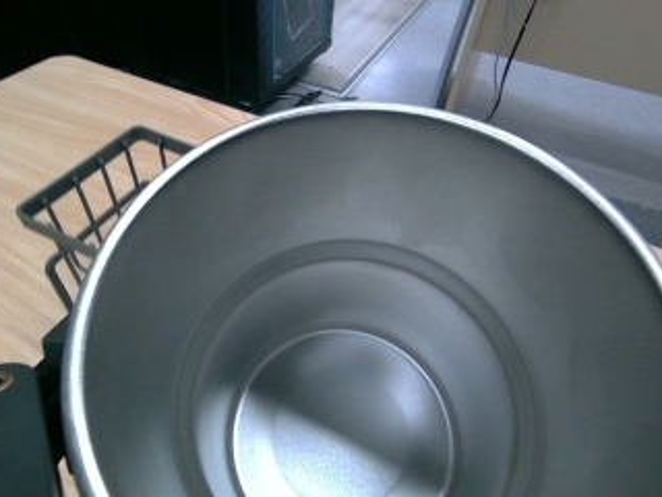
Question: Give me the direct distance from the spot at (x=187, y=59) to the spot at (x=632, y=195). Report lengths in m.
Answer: ~1.566 m

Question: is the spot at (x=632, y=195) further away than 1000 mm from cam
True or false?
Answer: true

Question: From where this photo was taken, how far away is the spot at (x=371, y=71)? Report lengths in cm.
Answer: ~200.0 cm

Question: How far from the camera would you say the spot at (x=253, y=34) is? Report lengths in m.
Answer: ~1.318 m

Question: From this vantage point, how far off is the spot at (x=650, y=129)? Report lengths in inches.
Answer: ~75.0 in

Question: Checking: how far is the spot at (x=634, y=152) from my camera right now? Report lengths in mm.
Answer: ~1785 mm

